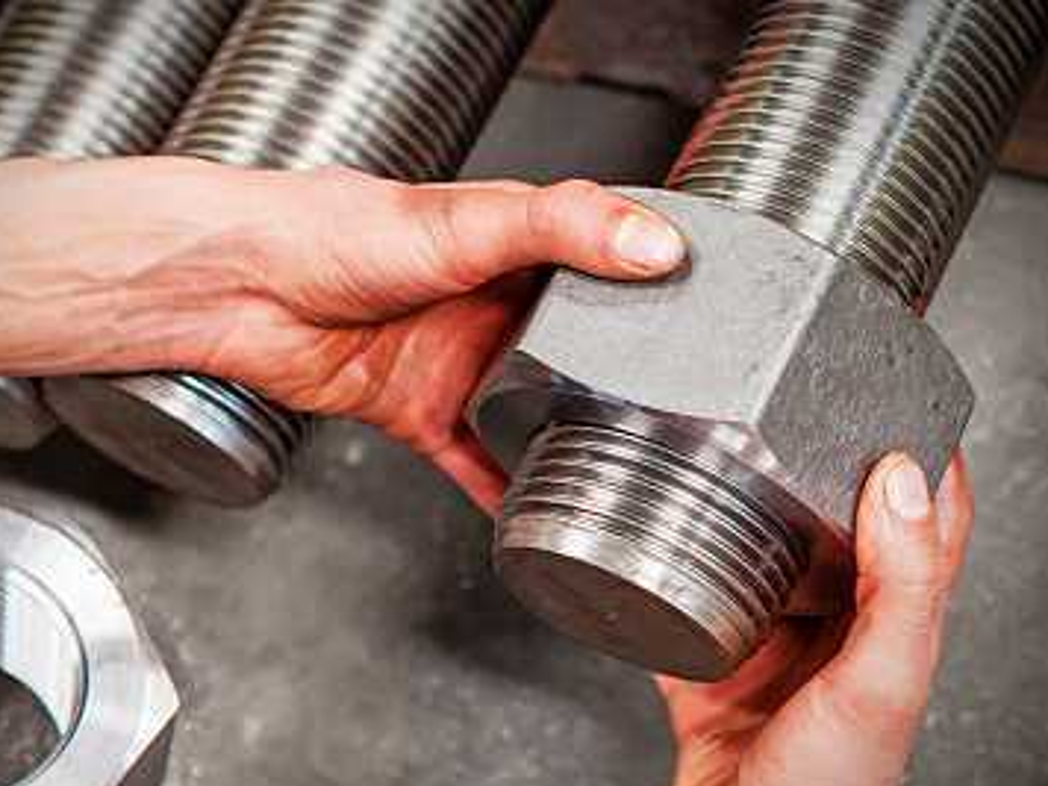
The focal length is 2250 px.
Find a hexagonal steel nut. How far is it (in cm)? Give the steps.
Position in the image: (743, 372)
Edge pixels: (525, 325), (961, 425)
Size in the image = √((961 − 525)² + (425 − 325)²) = 447 px
Actual size ≈ 11.6 cm
Depth = focal length × actual size ÷ size in the image = 2250 × 11.6 ÷ 447 = 58.4 cm
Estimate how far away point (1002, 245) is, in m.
0.820
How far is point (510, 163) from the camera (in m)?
0.835
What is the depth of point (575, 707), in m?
0.766
